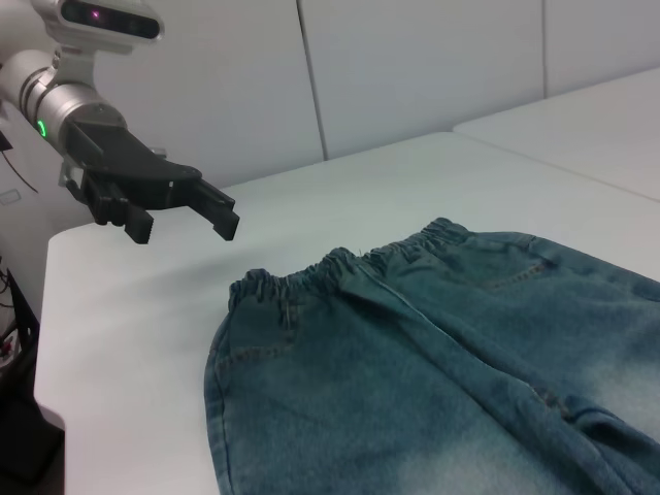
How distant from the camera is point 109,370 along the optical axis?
519 mm

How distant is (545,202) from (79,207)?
2.051ft

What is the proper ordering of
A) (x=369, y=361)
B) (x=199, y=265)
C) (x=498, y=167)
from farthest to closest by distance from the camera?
(x=498, y=167), (x=199, y=265), (x=369, y=361)

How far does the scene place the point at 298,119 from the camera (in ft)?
3.011

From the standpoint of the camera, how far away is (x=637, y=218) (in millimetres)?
597

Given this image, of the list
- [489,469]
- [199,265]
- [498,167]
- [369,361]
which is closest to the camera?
[489,469]

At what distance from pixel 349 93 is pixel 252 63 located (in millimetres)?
150

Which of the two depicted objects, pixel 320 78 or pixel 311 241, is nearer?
pixel 311 241

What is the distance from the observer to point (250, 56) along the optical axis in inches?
33.86

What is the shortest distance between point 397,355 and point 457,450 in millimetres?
103

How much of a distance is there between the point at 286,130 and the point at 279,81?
7.0cm

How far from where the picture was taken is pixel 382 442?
15.42 inches

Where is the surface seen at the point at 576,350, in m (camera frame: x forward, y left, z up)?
(0.433, -0.165, -0.069)

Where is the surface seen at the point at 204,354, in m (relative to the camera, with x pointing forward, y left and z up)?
(0.516, 0.109, -0.087)

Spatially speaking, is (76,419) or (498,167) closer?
(76,419)

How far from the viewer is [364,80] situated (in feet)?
3.036

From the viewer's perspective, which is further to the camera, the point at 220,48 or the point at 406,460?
the point at 220,48

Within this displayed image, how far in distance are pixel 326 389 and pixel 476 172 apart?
43.6cm

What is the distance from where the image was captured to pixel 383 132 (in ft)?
3.177

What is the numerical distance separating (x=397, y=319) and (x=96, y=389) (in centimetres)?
24.6

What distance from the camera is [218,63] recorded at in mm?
851

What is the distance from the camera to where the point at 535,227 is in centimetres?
61.8

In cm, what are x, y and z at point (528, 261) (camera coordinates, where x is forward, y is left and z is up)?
(53.2, -16.3, -1.0)
